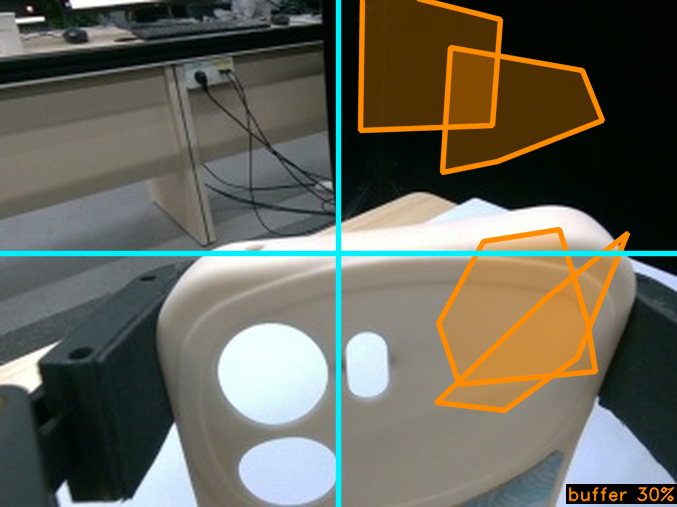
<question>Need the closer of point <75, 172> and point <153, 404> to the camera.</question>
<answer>Point <153, 404></answer>
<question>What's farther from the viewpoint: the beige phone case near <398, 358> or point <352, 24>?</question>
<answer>Point <352, 24></answer>
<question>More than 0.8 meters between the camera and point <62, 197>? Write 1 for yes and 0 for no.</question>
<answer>1</answer>
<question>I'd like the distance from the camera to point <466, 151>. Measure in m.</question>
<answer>1.27 meters</answer>
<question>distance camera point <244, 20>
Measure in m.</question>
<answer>1.65 meters</answer>
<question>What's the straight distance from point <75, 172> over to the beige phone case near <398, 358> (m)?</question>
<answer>1.64 meters</answer>
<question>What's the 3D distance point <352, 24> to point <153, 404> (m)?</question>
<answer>1.35 meters</answer>
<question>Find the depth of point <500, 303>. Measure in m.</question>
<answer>0.08 meters</answer>
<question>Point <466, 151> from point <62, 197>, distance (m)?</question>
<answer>1.26 meters</answer>
